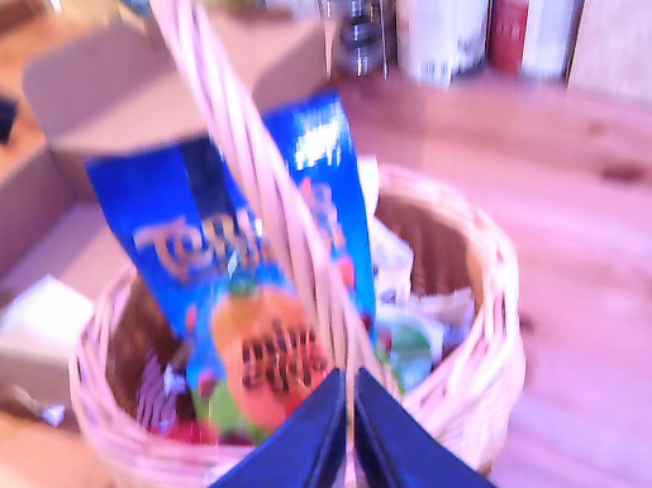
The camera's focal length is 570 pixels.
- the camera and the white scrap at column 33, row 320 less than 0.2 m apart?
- no
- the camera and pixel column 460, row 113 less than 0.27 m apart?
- no
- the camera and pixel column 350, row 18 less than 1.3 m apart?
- yes
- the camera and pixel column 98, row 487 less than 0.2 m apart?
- no
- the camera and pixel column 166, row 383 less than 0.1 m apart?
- no
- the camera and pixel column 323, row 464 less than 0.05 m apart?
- no
